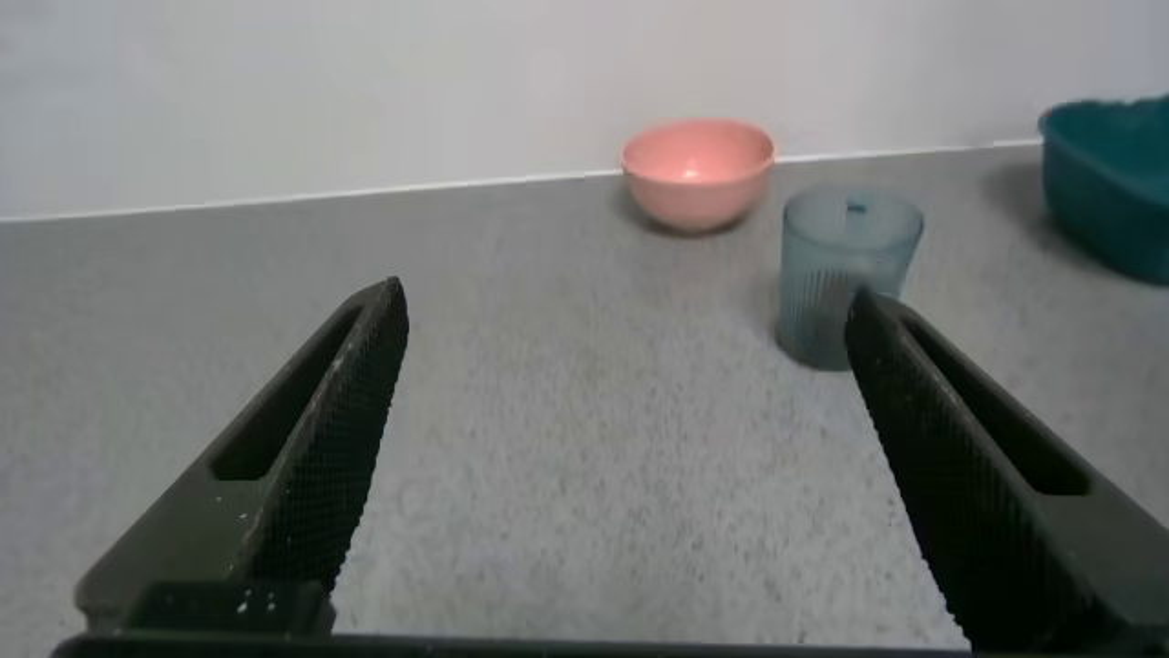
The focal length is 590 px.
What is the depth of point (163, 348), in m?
0.536
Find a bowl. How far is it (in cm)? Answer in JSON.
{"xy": [696, 163], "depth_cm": 62.8}
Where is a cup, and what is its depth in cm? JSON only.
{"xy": [853, 227], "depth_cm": 42.5}
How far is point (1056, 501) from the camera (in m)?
0.072
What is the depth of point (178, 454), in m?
0.433
